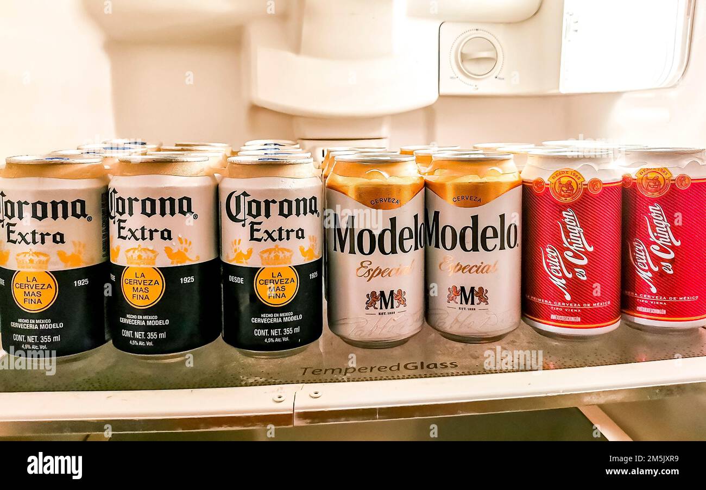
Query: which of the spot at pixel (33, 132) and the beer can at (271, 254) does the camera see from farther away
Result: the spot at pixel (33, 132)
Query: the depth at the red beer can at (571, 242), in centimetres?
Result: 47.1 centimetres
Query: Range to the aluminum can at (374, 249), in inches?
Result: 17.9 inches
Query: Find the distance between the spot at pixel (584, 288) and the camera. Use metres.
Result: 0.472 metres
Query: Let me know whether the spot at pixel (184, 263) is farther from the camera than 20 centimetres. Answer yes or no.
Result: yes
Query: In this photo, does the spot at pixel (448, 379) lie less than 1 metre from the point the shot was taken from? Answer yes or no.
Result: yes
